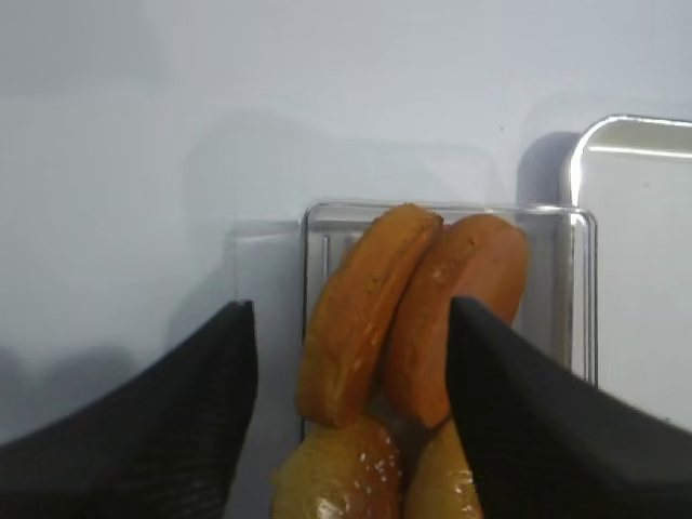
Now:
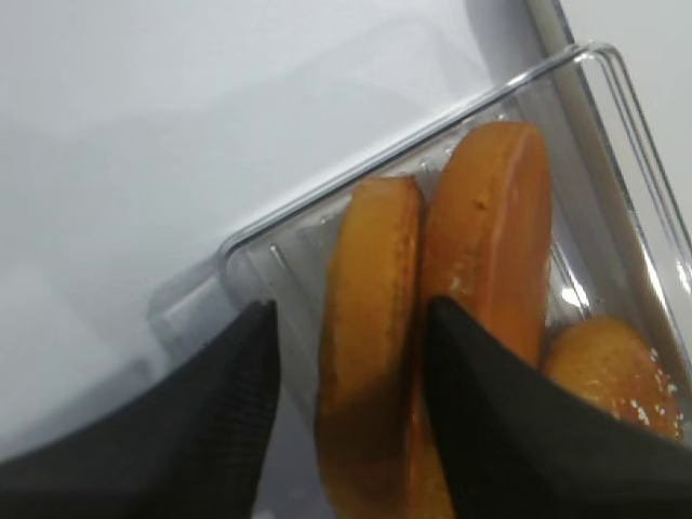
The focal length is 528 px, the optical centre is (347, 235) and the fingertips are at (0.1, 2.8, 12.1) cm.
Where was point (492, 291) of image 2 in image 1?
[455, 290]
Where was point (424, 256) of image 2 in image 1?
[427, 254]
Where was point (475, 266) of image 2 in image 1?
[453, 269]
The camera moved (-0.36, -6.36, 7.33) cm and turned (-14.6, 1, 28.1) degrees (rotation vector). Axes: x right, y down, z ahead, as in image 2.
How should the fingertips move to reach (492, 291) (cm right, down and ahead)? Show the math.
In image 1: (455, 290)
Lens distortion: small
Corrected for the turn = (455, 290) rotated by (14.6, -1, -28.1) degrees = (428, 104)
Shift in y = 104 - 291 = -187 px
Pixels from centre = 104 - 235 = -131 px
Depth = (focal length * move down - pixels from centre * move ahead) / shift = (528 * (-6.36) - (-131) * 7.33) / (-187) = (-3358.08 - (-960.23)) / (-187) = -2397.85 / (-187) = 12.8 cm
Right of the camera = (x - centre x) * depth / focal length = (492 - 347) * 12.8 / 528 = 3.5 cm
Down from the camera = (y - centre y) * depth / focal length = (291 - 235) * 12.8 / 528 = 1.4 cm
From the fingertips = (right, down, depth) - fingertips = (3.5, 1.4, 12.8) - (0.1, 2.8, 12.1) = (3.4, -1.4, 0.7) cm
Would the fingertips close on that exact spot? maybe
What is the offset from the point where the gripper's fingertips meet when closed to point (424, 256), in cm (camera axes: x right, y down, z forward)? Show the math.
In image 1: (427, 254)
Lens distortion: small
Corrected for the turn = (427, 254) rotated by (14.6, -1, -28.1) degrees = (387, 84)
Shift in y = 84 - 256 = -172 px
Pixels from centre = 84 - 235 = -151 px
Depth = (focal length * move down - pixels from centre * move ahead) / shift = (528 * (-6.36) - (-151) * 7.33) / (-172) = (-3358.08 - (-1106.83)) / (-172) = -2251.25 / (-172) = 13.1 cm
Right of the camera = (x - centre x) * depth / focal length = (424 - 347) * 13.1 / 528 = 1.9 cm
Down from the camera = (y - centre y) * depth / focal length = (256 - 235) * 13.1 / 528 = 0.5 cm
From the fingertips = (right, down, depth) - fingertips = (1.9, 0.5, 13.1) - (0.1, 2.8, 12.1) = (1.8, -2.3, 1.0) cm
Would the fingertips close on that exact spot? no
